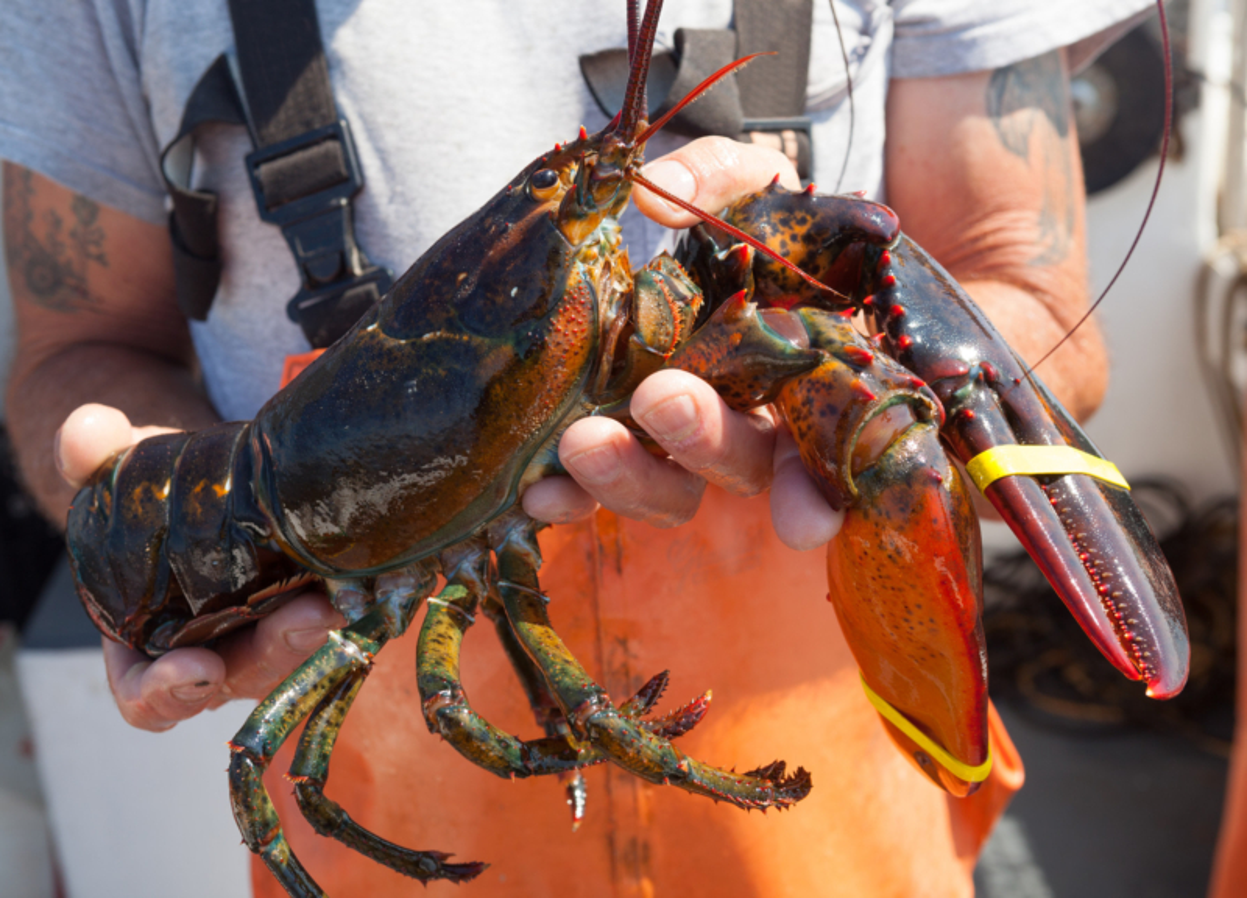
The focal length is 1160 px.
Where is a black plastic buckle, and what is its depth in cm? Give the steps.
Location: (323, 239)
Opposite edges: (301, 134), (340, 335)
Apparent size = √((340 − 301)² + (335 − 134)²) = 205 px
Physical size ≈ 8.0 cm
Distance = focal length × physical size ÷ apparent size = 1160 × 8.0 ÷ 205 = 45.3 cm
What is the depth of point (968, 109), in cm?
51.3
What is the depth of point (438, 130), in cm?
47.2
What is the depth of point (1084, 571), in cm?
32.9
